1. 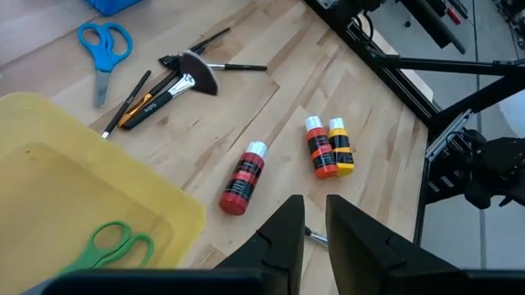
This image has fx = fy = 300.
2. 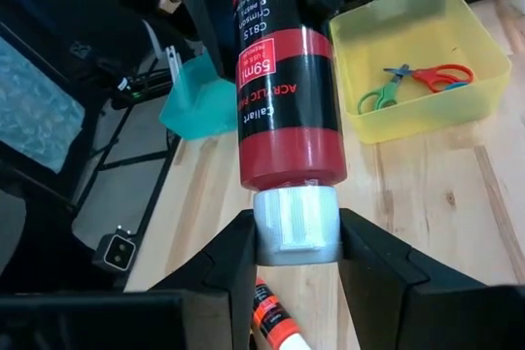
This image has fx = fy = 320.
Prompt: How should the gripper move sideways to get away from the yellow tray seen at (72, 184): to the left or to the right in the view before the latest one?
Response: Right.

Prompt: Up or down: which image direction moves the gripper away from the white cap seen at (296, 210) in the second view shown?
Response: Down.

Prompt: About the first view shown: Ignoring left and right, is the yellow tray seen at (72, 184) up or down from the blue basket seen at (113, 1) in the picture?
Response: Down.

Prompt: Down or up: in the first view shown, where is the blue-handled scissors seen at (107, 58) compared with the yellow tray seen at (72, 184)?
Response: Up.

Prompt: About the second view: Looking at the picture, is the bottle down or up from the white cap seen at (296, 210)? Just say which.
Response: Up.

